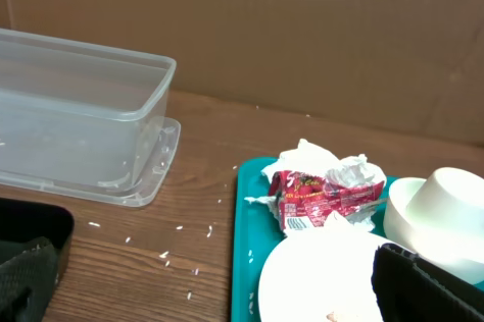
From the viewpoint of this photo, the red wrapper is 13.2 inches away.
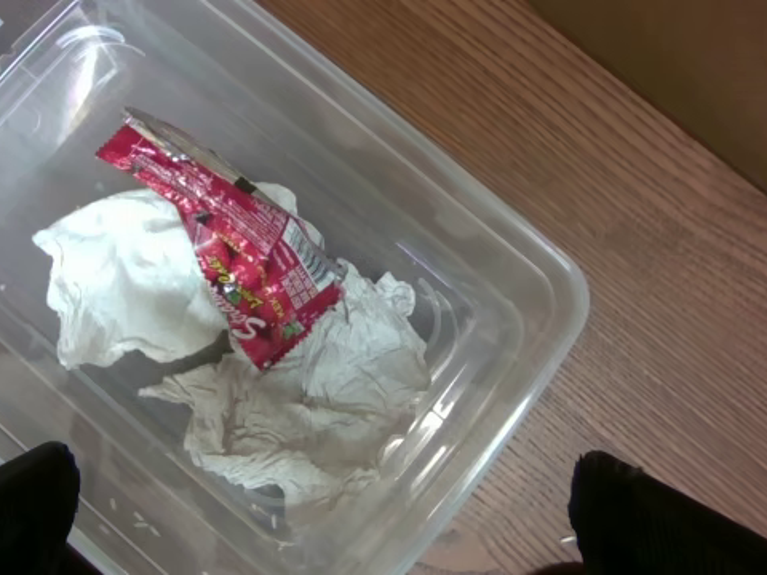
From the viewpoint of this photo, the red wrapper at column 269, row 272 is 9.8 inches away.
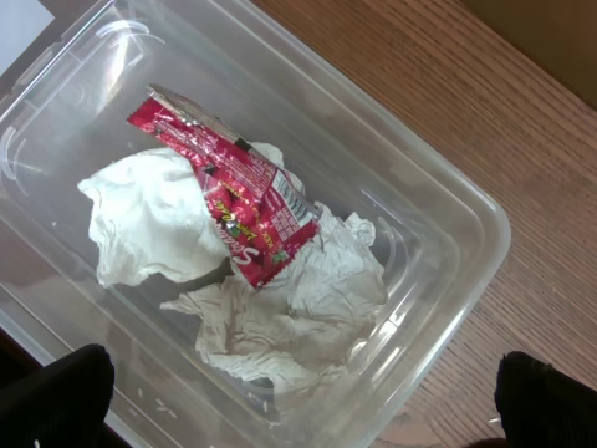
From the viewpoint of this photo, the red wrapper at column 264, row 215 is 9.8 inches away.
